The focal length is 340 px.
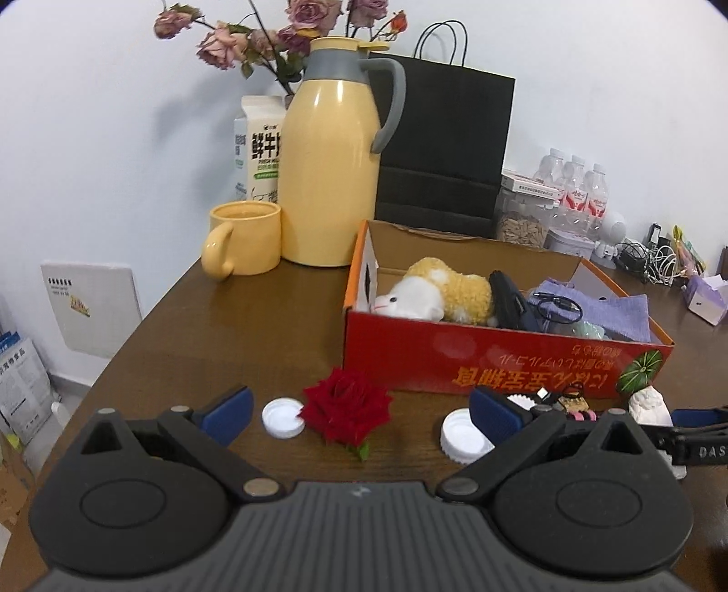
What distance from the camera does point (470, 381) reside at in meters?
0.26

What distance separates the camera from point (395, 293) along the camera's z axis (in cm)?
31.5

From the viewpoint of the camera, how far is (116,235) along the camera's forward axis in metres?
0.69

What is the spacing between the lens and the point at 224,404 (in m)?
0.11

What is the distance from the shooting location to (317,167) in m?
0.40

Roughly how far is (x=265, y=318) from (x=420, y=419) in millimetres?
187

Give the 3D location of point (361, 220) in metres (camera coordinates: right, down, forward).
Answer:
(-0.002, -0.111, 0.444)

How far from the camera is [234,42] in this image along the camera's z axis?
13.05 inches

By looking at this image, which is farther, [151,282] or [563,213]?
[151,282]

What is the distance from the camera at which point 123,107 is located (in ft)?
1.77

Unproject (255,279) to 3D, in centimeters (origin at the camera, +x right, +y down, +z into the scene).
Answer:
(-13.5, -3.1, 41.3)

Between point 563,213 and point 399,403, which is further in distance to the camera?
point 563,213

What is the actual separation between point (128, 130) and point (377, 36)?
601mm

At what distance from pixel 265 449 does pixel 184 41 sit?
0.77m

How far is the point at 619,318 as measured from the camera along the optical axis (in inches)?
11.41

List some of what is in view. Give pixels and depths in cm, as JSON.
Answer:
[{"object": "yellow mug", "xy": [244, 239], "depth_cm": 39.3}, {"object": "purple cloth", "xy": [624, 310], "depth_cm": 30.3}, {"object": "yellow jug", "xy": [330, 173], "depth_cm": 40.0}, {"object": "dark pouch", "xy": [512, 301], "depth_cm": 29.8}, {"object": "milk carton", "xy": [257, 150], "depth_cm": 45.6}, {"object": "black paper bag", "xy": [448, 146], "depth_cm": 51.8}]

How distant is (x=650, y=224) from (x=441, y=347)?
894 millimetres

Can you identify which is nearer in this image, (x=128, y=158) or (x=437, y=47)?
(x=437, y=47)
